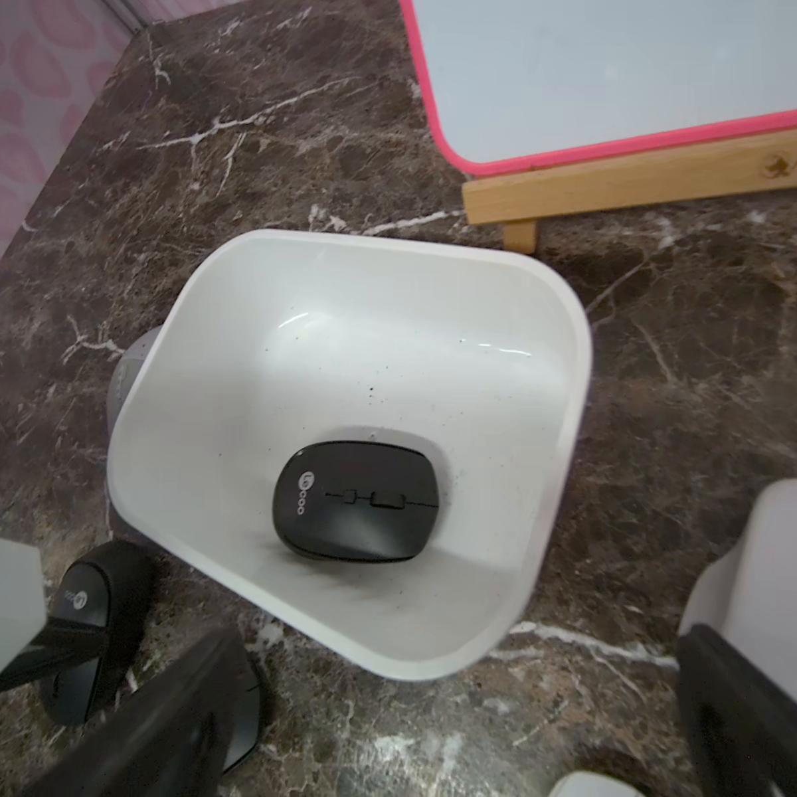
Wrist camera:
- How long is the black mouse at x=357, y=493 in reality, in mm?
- Estimated 89 millimetres.
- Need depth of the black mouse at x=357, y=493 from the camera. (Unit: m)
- Maybe 0.229 metres.
